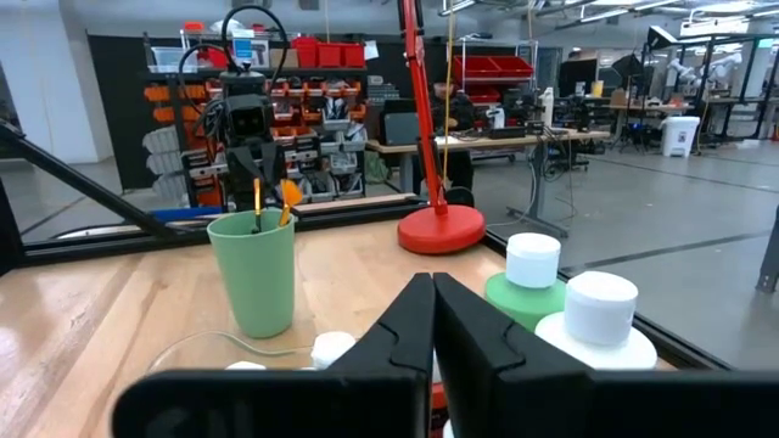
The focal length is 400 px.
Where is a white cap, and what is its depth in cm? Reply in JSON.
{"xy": [601, 296], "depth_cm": 16.1}
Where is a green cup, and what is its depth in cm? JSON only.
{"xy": [256, 256], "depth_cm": 38.2}
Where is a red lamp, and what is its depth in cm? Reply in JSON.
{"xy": [442, 229], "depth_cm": 62.9}
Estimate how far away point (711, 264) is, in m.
2.319
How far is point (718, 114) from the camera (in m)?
4.902
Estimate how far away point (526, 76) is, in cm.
403.5
